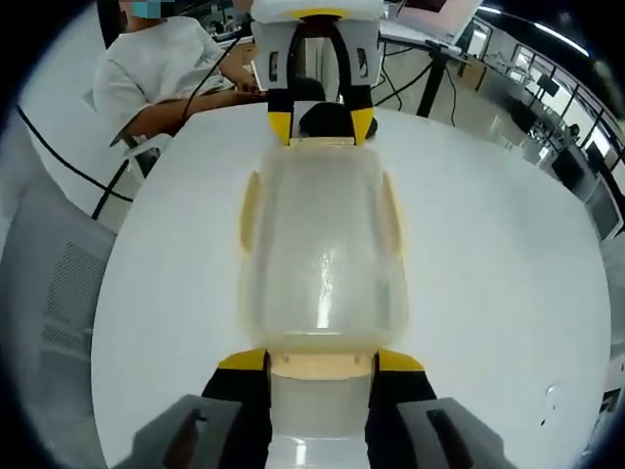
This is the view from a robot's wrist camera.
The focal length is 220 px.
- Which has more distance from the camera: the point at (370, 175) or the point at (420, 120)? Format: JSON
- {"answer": "point at (420, 120)"}
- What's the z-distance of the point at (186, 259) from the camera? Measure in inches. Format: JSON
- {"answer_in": 7.2}
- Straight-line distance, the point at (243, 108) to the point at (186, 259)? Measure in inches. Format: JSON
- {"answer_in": 11.0}
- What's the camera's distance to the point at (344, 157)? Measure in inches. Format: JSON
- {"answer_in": 7.8}
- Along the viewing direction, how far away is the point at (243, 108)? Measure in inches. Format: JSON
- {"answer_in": 12.5}
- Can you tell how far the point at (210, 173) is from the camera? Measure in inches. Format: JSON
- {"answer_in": 9.3}
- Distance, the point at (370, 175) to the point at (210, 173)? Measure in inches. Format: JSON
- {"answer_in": 7.3}
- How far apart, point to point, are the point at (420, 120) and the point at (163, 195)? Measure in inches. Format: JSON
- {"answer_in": 16.2}
